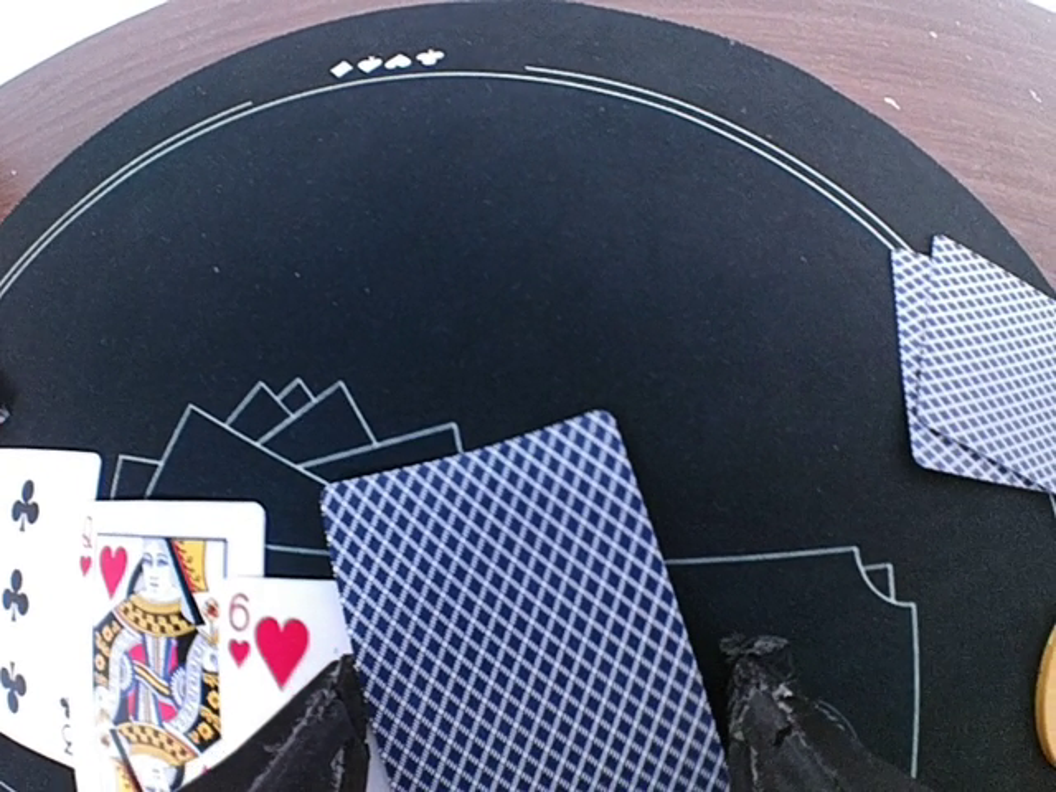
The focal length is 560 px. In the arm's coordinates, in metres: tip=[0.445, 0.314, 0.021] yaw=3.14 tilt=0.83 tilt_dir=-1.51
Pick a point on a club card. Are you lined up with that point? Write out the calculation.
Club card: at (50, 487)
Where the gripper would land if it went straight down: (544, 690)
Error right in the picture: about -0.137 m
Error up in the picture: about 0.036 m
Picture right, in the arm's axes = (cos(yaw), sin(yaw)) = (cos(3.14), sin(3.14)) = (-1.000, 0.002)
Picture up, in the arm's axes = (-sin(yaw), cos(yaw)) = (-0.002, -1.000)
Move = error right * picture right + error up * picture up = -0.137 * (-1.000, 0.002) + 0.036 * (-0.002, -1.000) = (0.137, -0.036) m
Target = tip + move = (0.445, 0.314) + (0.137, -0.036) = (0.582, 0.278) m
Distance to move = sqrt(0.137^2 + (-0.036)^2) = 0.142 m
Lined up (within 0.02 m)? 0.142 >= 0.02, so no
